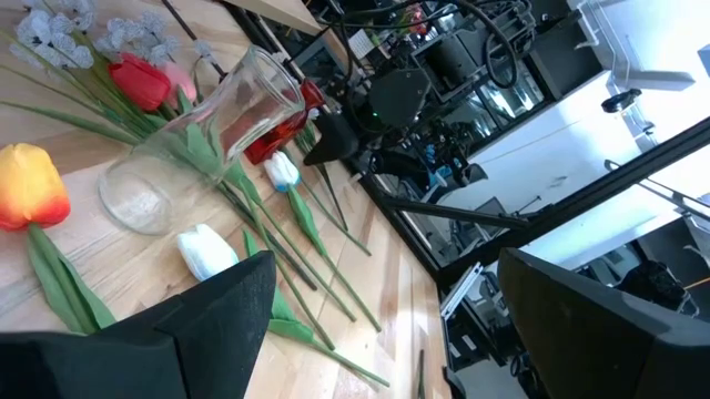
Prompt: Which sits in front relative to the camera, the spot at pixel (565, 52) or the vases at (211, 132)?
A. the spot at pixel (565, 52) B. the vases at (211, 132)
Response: B. the vases at (211, 132)

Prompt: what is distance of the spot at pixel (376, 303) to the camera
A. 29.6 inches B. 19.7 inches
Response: B. 19.7 inches

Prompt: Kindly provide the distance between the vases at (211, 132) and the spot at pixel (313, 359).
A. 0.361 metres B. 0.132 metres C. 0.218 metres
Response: C. 0.218 metres

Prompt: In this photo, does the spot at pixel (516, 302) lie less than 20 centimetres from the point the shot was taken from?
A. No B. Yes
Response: B. Yes

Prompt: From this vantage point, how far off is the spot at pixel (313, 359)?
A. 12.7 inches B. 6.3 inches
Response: A. 12.7 inches

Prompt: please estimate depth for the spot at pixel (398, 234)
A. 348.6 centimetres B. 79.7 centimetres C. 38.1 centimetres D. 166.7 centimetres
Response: B. 79.7 centimetres

